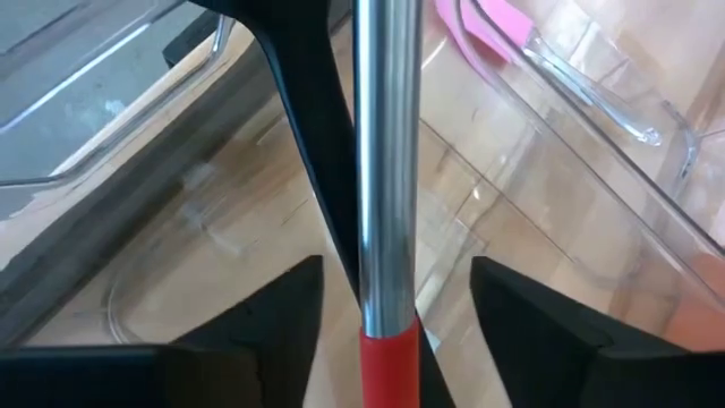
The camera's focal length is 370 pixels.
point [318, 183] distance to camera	10 centimeters
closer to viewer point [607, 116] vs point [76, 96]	point [76, 96]
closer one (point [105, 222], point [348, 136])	point [348, 136]
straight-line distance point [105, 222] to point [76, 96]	7 centimeters
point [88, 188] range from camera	14 centimeters
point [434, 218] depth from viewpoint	20 centimeters
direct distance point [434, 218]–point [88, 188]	16 centimeters
